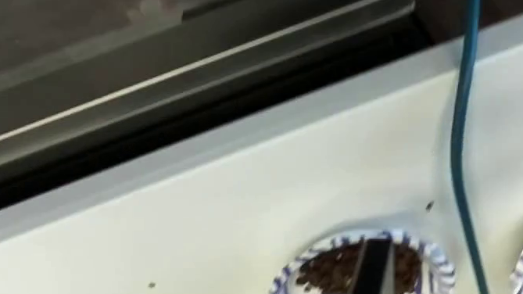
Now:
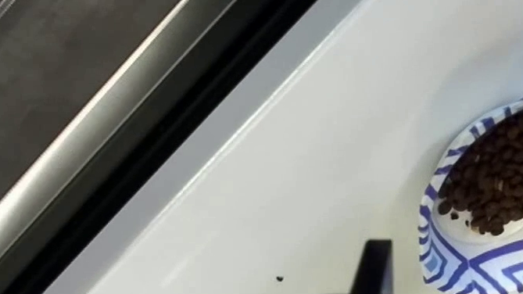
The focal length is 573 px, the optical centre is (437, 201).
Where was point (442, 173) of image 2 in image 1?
[301, 260]
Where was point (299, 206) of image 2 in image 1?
[189, 241]
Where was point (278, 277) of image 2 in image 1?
[151, 284]
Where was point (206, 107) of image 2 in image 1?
[155, 144]
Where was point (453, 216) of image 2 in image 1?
[306, 289]
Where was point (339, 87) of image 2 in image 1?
[252, 175]
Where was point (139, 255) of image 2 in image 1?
[54, 232]
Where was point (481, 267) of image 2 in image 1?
out of view
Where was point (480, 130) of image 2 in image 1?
[337, 244]
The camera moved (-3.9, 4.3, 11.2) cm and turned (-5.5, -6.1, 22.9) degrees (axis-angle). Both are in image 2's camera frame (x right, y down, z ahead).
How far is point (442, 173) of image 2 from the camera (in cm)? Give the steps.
Match in image 1: (301, 260)
Lens distortion: small
With the camera's turn undone = (301, 260) rotated by (5.5, 6.1, -22.9) degrees = (385, 241)
Shift in y = 241 - 173 = 68 px
Pixels from centre = 241 - 201 = 40 px
Depth = (focal length × move down - pixels from centre × move ahead) / shift = (573 × 4.3 - 40 × 11.2) / 68 = (2463.9 - 448) / 68 = 2015.9 / 68 = 29.6 cm
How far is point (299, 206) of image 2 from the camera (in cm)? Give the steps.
Match in image 1: (189, 241)
Lens distortion: small
With the camera's turn undone = (189, 241) rotated by (5.5, 6.1, -22.9) degrees = (281, 264)
Shift in y = 264 - 206 = 58 px
Pixels from centre = 264 - 201 = 63 px
Depth = (focal length × move down - pixels from centre × move ahead) / shift = (573 × 4.3 - 63 × 11.2) / 58 = (2463.9 - 705.6) / 58 = 1758.3 / 58 = 30.3 cm
